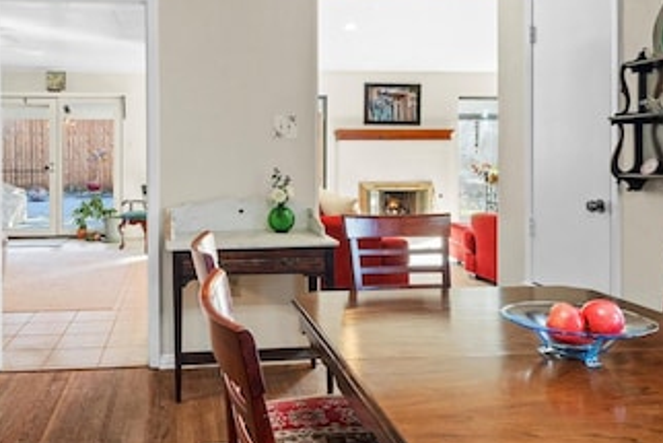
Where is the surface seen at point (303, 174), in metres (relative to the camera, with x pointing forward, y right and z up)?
(3.48, -0.18, 0.29)

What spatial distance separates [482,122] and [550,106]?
563 centimetres

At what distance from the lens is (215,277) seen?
1094 millimetres

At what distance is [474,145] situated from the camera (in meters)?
8.86

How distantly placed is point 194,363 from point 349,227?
5.41 feet

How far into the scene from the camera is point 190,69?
3.25 meters

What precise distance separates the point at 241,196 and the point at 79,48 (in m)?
4.29

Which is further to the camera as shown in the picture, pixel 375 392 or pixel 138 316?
pixel 138 316

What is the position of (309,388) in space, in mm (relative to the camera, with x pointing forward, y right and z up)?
(3200, -136, -850)

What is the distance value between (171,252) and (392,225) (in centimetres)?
131

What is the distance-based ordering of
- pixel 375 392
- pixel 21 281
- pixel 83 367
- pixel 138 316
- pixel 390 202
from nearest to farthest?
1. pixel 375 392
2. pixel 83 367
3. pixel 138 316
4. pixel 21 281
5. pixel 390 202

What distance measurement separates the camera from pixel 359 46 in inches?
296

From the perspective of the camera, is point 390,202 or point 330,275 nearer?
point 330,275

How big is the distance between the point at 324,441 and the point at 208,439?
1257mm

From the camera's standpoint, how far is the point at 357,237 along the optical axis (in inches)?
87.8

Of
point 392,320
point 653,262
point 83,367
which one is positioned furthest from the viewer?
point 83,367

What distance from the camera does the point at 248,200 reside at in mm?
3406

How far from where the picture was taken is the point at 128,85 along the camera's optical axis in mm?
7973

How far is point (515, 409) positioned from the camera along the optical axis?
1161 millimetres

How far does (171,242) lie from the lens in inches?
123

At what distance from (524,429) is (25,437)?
2.29 meters

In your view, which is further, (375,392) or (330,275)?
(330,275)

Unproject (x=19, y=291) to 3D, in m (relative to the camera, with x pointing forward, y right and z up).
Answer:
(5.02, -2.79, -0.63)
